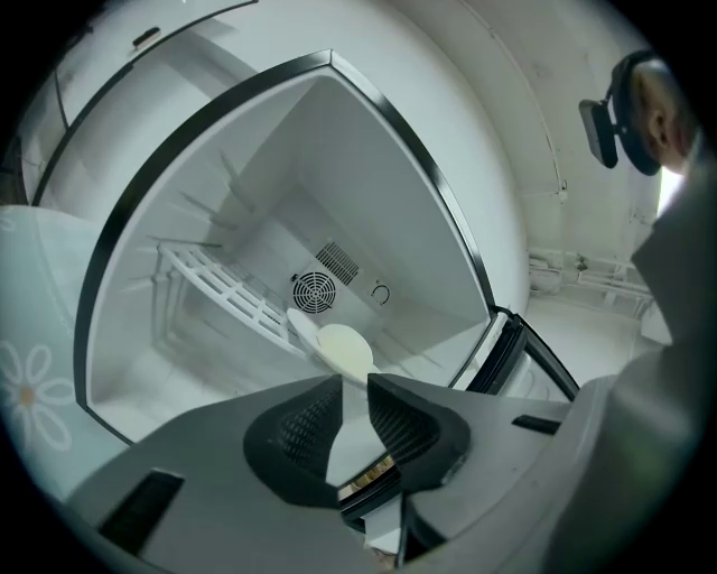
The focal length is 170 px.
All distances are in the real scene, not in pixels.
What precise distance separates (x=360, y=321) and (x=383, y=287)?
89mm

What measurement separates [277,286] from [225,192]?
0.589 ft

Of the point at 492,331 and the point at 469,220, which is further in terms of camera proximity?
the point at 469,220

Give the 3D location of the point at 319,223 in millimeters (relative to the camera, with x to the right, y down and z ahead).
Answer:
(-69, -114, 287)

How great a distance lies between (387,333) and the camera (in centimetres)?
35.1

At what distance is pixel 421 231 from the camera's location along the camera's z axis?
0.594ft

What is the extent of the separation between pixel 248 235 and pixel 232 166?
0.530ft

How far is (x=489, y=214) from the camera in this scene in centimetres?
93.9

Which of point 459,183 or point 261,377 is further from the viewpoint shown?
point 459,183

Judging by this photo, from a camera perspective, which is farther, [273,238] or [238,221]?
[273,238]

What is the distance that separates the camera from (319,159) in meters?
0.173

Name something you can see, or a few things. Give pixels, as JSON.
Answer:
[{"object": "plate", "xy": [333, 345]}]

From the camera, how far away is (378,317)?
37.6cm

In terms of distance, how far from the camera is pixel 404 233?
206mm

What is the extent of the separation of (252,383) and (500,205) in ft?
5.605

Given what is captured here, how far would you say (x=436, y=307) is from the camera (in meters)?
0.298

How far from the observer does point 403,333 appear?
12.57 inches

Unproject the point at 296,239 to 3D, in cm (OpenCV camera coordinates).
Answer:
(-10.7, -8.3, 27.7)
